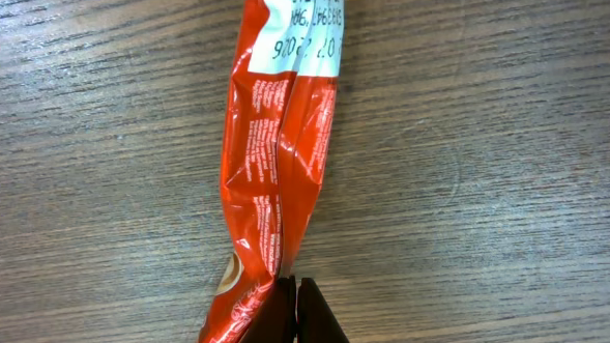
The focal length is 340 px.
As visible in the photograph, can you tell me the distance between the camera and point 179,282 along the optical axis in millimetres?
120

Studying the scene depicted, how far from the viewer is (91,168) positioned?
0.337 ft

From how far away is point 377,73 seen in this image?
94 millimetres

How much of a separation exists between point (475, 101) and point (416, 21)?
0.095 feet

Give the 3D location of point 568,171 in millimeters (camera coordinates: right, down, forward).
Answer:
(83, 0, 107)

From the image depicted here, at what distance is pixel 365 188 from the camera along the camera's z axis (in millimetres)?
107

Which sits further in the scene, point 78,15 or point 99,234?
point 99,234

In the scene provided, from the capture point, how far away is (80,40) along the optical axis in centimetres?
8.9

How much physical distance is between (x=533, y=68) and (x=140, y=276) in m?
0.14

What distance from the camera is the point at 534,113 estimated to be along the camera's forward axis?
0.327 feet

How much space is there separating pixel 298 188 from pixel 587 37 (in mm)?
88

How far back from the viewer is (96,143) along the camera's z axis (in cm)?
10.0

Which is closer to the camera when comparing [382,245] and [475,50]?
[475,50]

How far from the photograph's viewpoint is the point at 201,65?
9.2 centimetres

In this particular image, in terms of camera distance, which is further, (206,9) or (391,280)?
(391,280)

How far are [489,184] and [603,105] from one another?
0.124ft

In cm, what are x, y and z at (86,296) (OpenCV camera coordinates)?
(-8.1, 4.7, 12.2)

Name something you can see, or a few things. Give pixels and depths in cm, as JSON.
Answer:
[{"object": "crinkled red snack packet", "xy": [278, 140], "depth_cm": 9.2}]
